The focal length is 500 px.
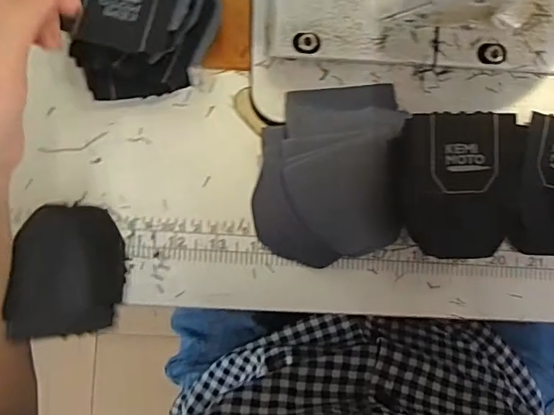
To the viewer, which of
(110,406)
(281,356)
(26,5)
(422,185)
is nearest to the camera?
(26,5)

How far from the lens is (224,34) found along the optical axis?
12.71 inches

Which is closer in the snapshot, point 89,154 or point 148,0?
point 148,0

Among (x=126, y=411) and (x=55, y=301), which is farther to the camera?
(x=126, y=411)

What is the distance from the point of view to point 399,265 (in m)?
0.31

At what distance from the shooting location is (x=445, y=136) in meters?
0.26

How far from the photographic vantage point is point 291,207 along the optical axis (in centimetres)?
30.2

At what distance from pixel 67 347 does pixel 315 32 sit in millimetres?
959

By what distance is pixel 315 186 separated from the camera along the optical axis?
293mm

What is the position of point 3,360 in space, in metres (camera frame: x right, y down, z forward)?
(-0.148, 0.086, 0.303)

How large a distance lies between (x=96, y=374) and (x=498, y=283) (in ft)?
3.21

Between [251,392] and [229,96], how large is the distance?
0.20 metres

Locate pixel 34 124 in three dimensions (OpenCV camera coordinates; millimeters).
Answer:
(-147, -51, 342)

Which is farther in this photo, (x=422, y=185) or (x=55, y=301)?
(x=55, y=301)

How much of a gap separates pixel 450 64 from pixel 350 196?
0.10m

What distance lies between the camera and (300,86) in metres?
0.32

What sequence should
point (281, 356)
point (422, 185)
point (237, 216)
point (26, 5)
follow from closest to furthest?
1. point (26, 5)
2. point (422, 185)
3. point (237, 216)
4. point (281, 356)

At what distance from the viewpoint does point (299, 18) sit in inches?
11.95

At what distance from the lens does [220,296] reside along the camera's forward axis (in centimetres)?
32.2

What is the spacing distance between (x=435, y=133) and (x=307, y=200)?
0.08 meters

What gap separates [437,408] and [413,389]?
0.02 meters

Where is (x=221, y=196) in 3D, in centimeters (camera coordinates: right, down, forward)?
(-3.2, -0.6, 32.4)

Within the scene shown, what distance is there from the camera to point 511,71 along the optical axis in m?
0.29
